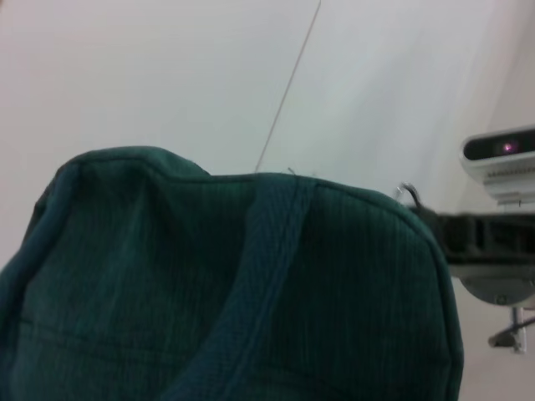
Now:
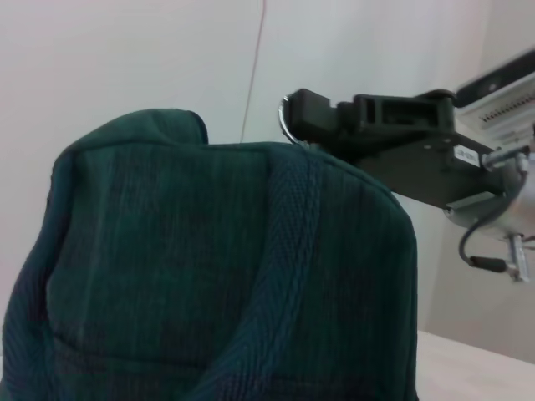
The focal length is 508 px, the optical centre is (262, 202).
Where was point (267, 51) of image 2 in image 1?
[291, 103]
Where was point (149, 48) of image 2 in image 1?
[188, 84]
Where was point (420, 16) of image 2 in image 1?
[432, 93]
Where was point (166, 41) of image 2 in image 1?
[205, 80]
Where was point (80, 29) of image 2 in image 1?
[133, 58]
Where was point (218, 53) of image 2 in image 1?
[247, 98]
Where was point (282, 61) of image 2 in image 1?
[302, 114]
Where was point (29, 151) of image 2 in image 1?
[65, 158]
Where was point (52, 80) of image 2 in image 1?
[99, 98]
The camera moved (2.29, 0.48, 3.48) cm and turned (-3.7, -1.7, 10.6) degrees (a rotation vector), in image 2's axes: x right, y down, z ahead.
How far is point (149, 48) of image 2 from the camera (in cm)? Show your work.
Match in image 1: (188, 84)
Lens distortion: small
Without the rotation = (188, 84) rotated by (3.7, 1.7, -10.6) degrees = (178, 64)
Disparity in x = 178 − 149 = 29 px
Pixels from centre = 178 − 262 = -84 px
Depth = (focal length × move right − pixels from centre × move ahead) / disparity = (508 × 2.29 − (-84) × 3.48) / 29 = (1163.32 − (-292.32)) / 29 = 1455.64 / 29 = 50.2 cm
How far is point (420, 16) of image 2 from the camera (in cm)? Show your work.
Match in image 1: (432, 93)
Lens distortion: small
Without the rotation = (432, 93) rotated by (3.7, 1.7, -10.6) degrees = (425, 25)
Disparity in y = 25 − 16 = 9 px, too small to triangulate
Estimated depth ≈ 100.4 cm
